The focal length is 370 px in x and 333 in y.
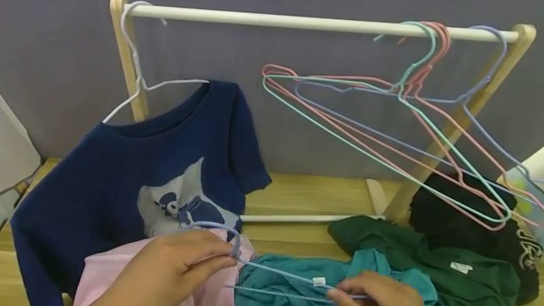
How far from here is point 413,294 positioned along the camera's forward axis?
16.68 inches

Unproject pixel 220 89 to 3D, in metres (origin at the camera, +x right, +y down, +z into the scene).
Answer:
(-0.080, -0.109, 0.575)

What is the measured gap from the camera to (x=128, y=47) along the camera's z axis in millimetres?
401

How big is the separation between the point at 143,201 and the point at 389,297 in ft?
1.232

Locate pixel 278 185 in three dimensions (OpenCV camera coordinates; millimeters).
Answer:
(13, 76, 791)

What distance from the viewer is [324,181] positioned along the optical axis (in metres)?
0.815

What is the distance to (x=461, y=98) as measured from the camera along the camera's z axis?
0.457 metres

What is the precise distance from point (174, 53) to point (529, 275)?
69.0 centimetres

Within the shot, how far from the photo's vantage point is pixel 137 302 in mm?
341

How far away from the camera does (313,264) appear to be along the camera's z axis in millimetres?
642

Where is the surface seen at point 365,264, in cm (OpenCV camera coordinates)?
(14.4, 19.1, 59.6)

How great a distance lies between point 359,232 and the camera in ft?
2.145

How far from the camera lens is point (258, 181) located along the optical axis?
30.47 inches

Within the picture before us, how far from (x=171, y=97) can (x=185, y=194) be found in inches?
7.35

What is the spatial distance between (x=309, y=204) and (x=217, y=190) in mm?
191

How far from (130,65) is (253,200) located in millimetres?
422

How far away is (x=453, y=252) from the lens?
2.190ft
